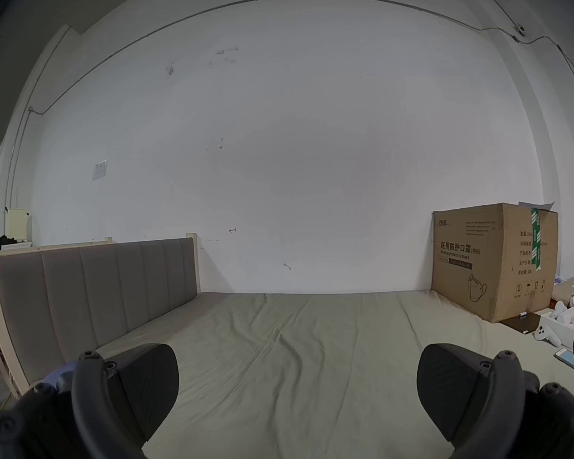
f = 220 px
The 3D distance between pixel (x=444, y=147) and pixel (x=307, y=306) comes to 135.1 cm.
The estimated depth of pixel (x=308, y=141) from the camera is 126.4 cm.
In this image, the depth of pixel (x=116, y=209) is roughly 142.0 cm.
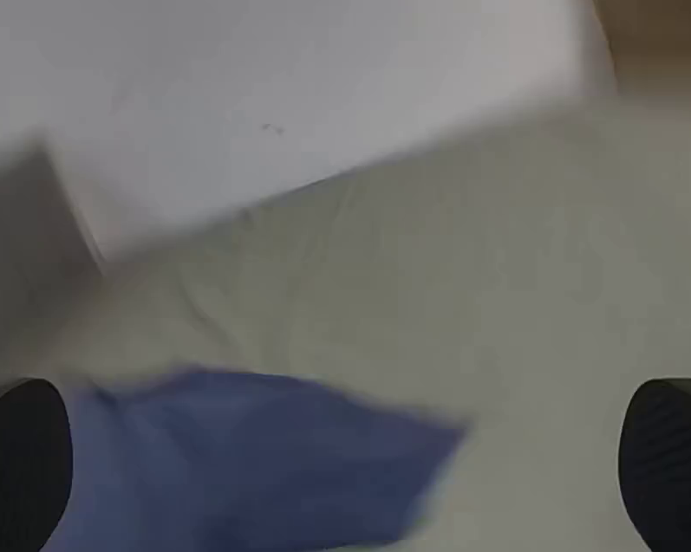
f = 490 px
The 3D distance between pixel (x=428, y=298) and pixel (x=605, y=285) comes to 20.5 cm.
The estimated depth of pixel (x=428, y=298) from the camera is 59.0 cm.
In this image, the depth of pixel (x=630, y=212) is roughly 58.7 cm.
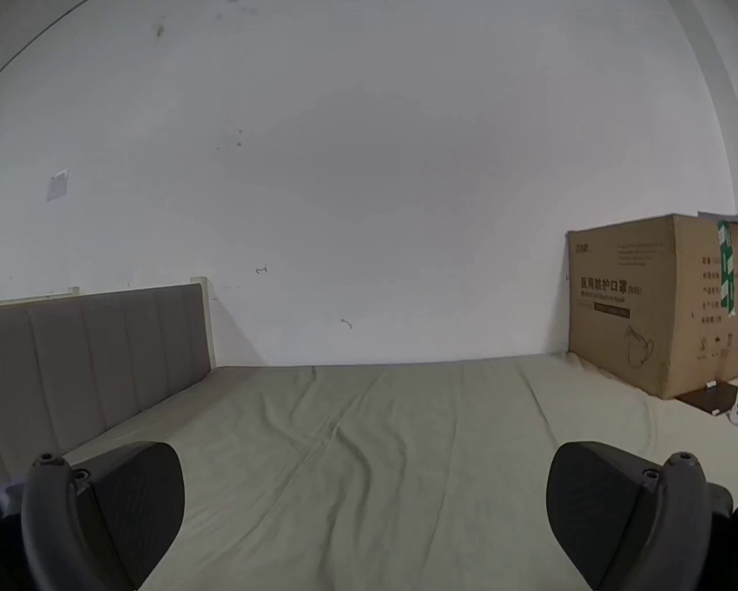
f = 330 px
The 3D distance between pixel (x=476, y=119) and pixel (x=189, y=158) comes to 125.0 cm.
The estimated depth of pixel (x=573, y=143) from the camera is 114.9 cm.
In this image, the depth of pixel (x=189, y=158) is roughly 124.4 cm.
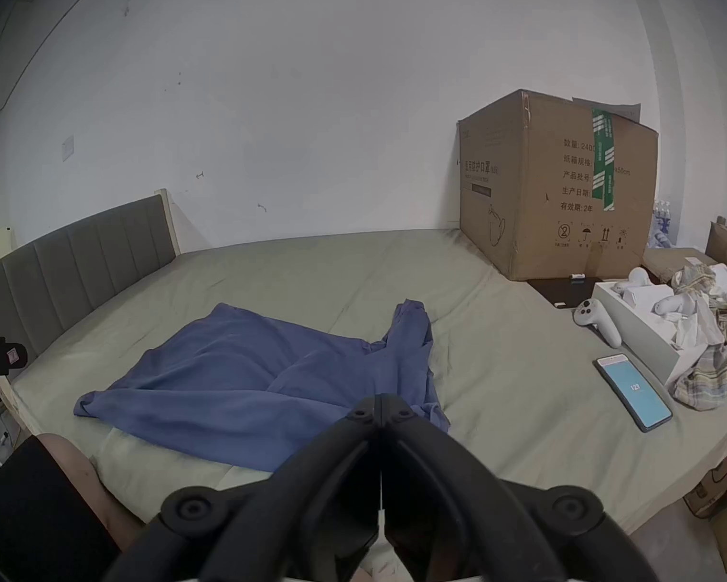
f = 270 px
The 3D distance between pixel (x=206, y=228) and pixel (x=384, y=385) comes to 134.7 cm.
The estimated depth of pixel (x=244, y=427) from the camera is 29.2 cm.
In this image, the depth of pixel (x=384, y=385) is roughly 36.2 cm.
